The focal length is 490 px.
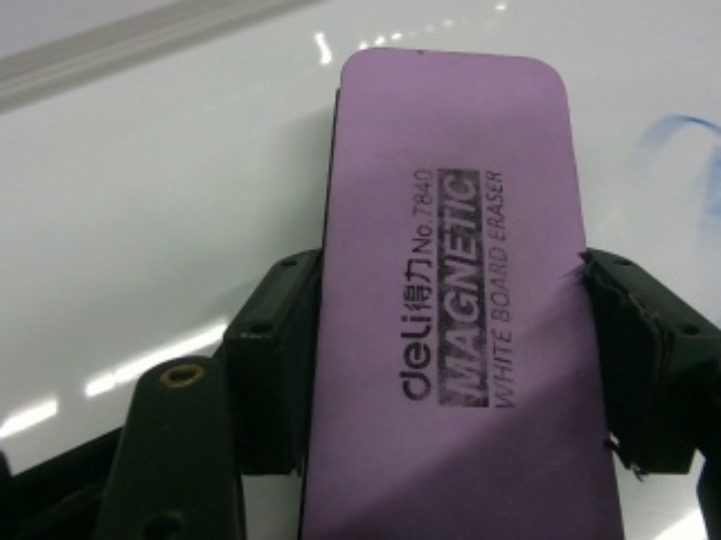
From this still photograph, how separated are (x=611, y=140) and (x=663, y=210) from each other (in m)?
0.025

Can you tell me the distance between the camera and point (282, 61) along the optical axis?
0.144m

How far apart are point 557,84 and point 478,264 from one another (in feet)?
0.144

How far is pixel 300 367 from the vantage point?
74 mm

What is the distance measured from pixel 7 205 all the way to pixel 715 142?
19.1cm

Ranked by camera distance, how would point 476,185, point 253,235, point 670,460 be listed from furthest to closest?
point 253,235
point 476,185
point 670,460

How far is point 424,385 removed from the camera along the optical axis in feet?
0.247

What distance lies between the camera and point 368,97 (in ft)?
0.312

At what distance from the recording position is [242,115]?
13.8cm

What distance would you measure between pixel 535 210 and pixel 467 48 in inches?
3.24

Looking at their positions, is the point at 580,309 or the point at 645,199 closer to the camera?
the point at 580,309

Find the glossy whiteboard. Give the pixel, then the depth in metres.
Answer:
(95, 226), 0.126 metres

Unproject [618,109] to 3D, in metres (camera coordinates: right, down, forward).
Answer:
(0.075, -0.047, 0.136)

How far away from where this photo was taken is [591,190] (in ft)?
0.416

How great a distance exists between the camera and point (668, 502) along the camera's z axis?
9.7 cm

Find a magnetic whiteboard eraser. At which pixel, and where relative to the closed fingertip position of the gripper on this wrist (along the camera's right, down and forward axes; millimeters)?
[449,327], offset (-5, 2, -34)

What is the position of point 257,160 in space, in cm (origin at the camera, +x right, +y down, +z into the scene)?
(-2.7, -2.9, 13.2)

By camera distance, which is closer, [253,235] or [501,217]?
[501,217]

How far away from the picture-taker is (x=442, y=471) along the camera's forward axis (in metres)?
0.072
